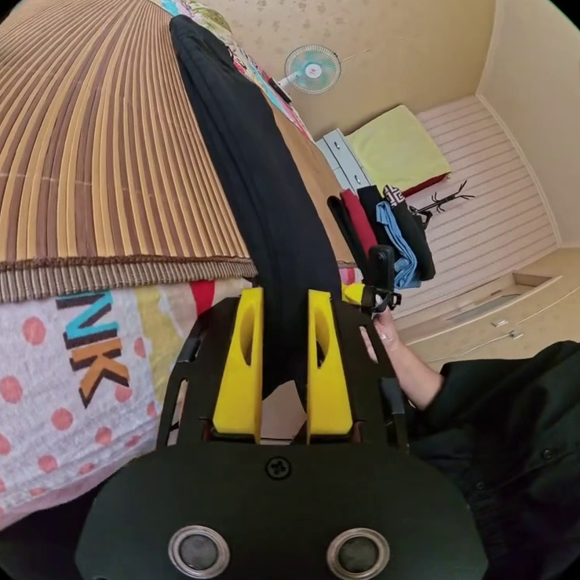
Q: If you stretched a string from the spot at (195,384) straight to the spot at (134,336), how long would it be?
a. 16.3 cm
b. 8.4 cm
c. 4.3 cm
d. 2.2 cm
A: c. 4.3 cm
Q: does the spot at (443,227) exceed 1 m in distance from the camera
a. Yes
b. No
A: a. Yes
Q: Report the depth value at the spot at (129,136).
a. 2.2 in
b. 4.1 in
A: b. 4.1 in
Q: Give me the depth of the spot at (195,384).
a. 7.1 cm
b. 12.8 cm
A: a. 7.1 cm
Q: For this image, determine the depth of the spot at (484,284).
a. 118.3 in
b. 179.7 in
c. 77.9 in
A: c. 77.9 in
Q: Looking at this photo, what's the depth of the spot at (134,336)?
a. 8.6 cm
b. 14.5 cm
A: a. 8.6 cm
